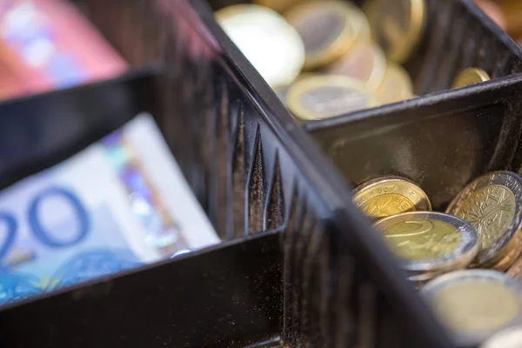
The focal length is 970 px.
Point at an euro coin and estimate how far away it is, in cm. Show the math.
Location: (430, 241)
Edges: (373, 225), (478, 250)
Span in pixels = √((478 - 373)² + (250 - 225)²) = 108 px
True span ≈ 2.3 cm
Distance from the camera = focal length × true span / span in pixels = 970 × 2.3 / 108 = 20.7 cm
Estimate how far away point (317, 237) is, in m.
0.193
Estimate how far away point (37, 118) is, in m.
0.262
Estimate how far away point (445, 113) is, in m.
0.213
